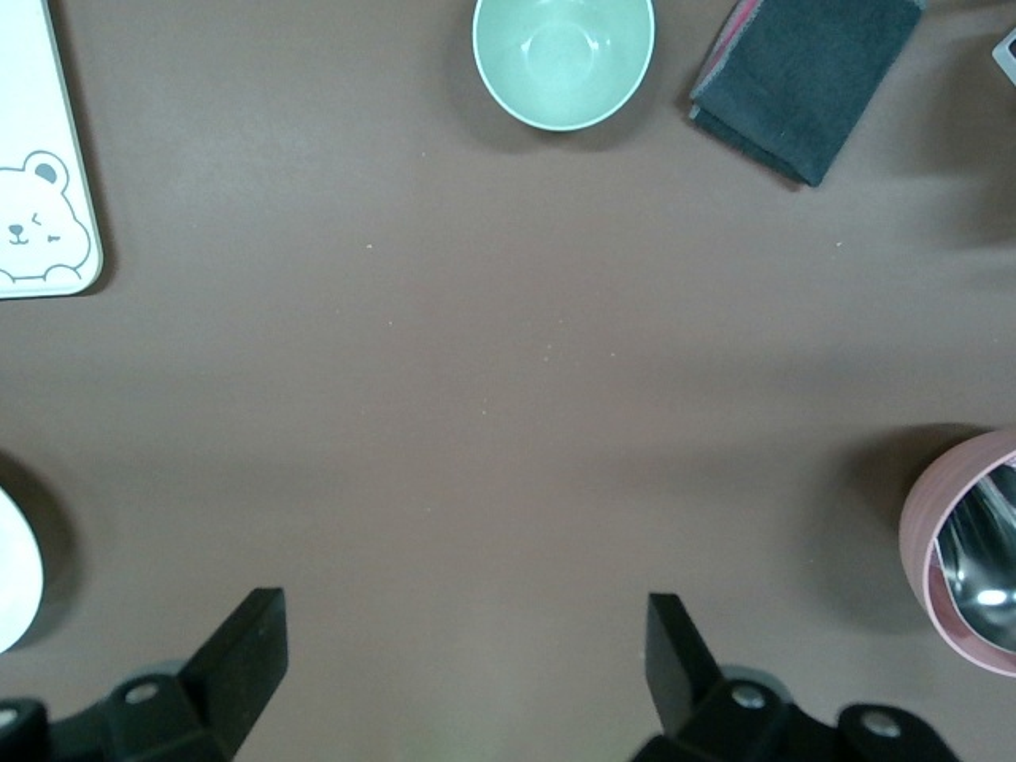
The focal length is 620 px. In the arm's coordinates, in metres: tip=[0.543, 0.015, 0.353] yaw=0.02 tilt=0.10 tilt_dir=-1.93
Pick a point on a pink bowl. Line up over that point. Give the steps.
Pink bowl: at (946, 480)
Spot straight below the gripper: (510, 366)
Offset right in the picture: about 0.323 m
Offset up in the picture: about -0.073 m
Picture right, in the arm's axes = (cos(yaw), sin(yaw)) = (cos(0.02), sin(0.02)) = (1.000, 0.020)
Picture up, in the arm's axes = (-sin(yaw), cos(yaw)) = (-0.020, 1.000)
Move = offset right * picture right + offset up * picture up = 0.323 * (1.000, 0.020) + (-0.073) * (-0.020, 1.000) = (0.324, -0.067) m
Target = tip + move = (0.543, 0.015) + (0.324, -0.067) = (0.867, -0.052) m
Distance to move = sqrt(0.324^2 + (-0.067)^2) = 0.331 m
Lined up already (within 0.02 m)? 0.331 >= 0.02, so no
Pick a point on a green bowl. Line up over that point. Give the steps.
Green bowl: at (562, 62)
Spot straight below the gripper: (510, 366)
Offset right in the picture: about 0.041 m
Offset up in the picture: about 0.227 m
Picture right, in the arm's axes = (cos(yaw), sin(yaw)) = (cos(0.02), sin(0.02)) = (1.000, 0.020)
Picture up, in the arm's axes = (-sin(yaw), cos(yaw)) = (-0.020, 1.000)
Move = offset right * picture right + offset up * picture up = 0.041 * (1.000, 0.020) + 0.227 * (-0.020, 1.000) = (0.036, 0.228) m
Target = tip + move = (0.543, 0.015) + (0.036, 0.228) = (0.579, 0.243) m
Distance to move = sqrt(0.036^2 + 0.228^2) = 0.231 m
Lined up already (within 0.02 m)? 0.231 >= 0.02, so no
